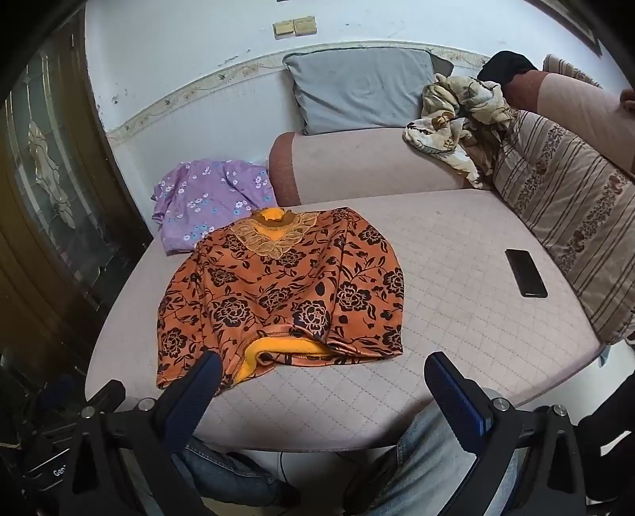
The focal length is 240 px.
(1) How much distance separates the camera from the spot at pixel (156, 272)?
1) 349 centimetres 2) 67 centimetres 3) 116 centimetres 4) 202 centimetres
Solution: 2)
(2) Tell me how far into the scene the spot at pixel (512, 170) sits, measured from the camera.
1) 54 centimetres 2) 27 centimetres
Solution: 1)
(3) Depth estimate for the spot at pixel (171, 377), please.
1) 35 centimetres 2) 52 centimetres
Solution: 1)
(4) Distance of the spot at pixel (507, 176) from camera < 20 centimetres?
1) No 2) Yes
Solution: 1)
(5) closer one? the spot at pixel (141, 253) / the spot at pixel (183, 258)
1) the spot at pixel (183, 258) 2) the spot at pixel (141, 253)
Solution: 1)
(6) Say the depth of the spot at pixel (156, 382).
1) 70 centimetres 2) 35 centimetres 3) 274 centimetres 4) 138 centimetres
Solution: 2)
